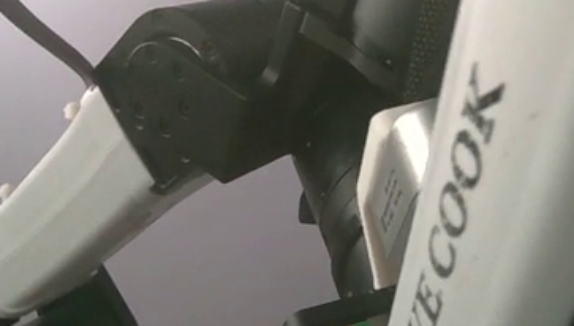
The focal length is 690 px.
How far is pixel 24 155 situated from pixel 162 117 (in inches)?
20.98

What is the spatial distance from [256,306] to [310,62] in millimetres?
539

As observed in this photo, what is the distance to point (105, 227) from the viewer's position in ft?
1.006

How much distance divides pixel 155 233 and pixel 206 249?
0.182ft

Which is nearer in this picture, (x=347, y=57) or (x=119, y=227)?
(x=347, y=57)

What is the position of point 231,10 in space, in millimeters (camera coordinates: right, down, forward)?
(-20, -55, 245)

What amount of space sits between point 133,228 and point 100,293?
5.34 inches

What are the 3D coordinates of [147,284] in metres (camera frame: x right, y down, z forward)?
(-0.146, 0.127, 0.739)

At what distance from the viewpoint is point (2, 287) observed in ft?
1.224

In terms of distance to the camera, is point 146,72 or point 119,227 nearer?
point 146,72

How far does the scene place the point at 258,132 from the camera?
0.233 meters

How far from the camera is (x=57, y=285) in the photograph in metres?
0.366

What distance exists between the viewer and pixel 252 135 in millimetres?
231

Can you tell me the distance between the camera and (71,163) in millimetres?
299

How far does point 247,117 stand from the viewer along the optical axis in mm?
225

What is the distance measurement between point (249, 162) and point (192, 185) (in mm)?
46

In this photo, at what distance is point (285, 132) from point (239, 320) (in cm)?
52.7

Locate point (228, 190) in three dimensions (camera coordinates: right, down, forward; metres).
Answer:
(-0.060, 0.028, 0.718)

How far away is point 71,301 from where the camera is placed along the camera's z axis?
41.8cm

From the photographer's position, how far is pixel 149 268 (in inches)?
29.01

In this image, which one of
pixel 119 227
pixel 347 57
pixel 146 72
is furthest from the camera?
pixel 119 227

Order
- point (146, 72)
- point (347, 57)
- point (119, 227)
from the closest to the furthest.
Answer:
1. point (347, 57)
2. point (146, 72)
3. point (119, 227)
